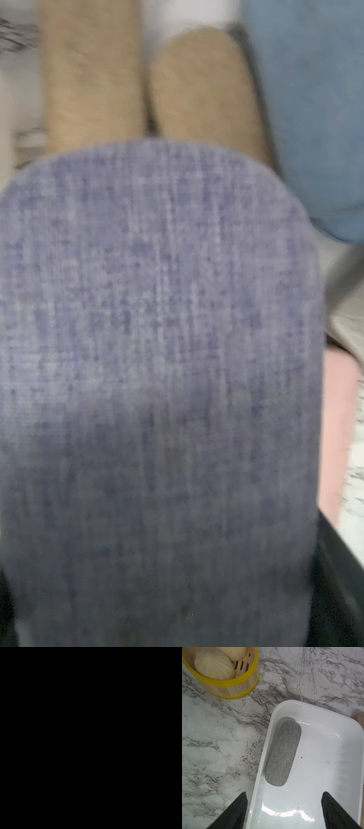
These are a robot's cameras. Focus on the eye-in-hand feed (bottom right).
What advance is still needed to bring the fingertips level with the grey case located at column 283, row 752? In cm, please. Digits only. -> 14.4
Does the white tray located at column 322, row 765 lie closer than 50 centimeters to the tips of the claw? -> yes
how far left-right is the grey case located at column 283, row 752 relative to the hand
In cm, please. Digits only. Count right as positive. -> 0.3
